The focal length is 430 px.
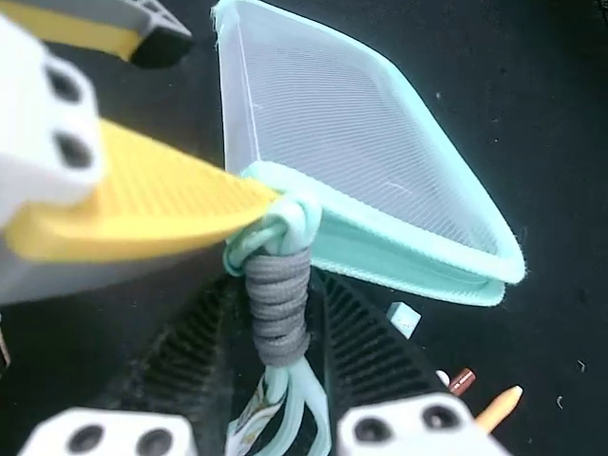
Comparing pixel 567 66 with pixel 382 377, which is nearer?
pixel 382 377

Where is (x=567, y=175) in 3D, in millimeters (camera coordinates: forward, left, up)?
(343, -213, 36)

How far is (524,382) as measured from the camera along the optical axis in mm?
304

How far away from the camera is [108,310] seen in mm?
247

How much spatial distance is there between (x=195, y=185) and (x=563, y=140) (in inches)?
13.94

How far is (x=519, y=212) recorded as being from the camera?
32.6 centimetres

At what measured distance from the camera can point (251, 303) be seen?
0.12 m

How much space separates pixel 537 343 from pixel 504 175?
0.409 ft

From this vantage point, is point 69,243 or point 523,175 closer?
point 69,243

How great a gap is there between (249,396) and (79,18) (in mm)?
216

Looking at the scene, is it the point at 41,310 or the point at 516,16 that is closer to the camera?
the point at 41,310

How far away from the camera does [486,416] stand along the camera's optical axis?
28.9 cm

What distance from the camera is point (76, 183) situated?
60 millimetres

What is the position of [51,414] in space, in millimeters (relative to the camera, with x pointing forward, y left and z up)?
(232, 132, -104)

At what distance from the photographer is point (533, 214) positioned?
329 millimetres

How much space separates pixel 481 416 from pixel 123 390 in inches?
10.89

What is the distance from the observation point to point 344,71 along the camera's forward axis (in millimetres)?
298
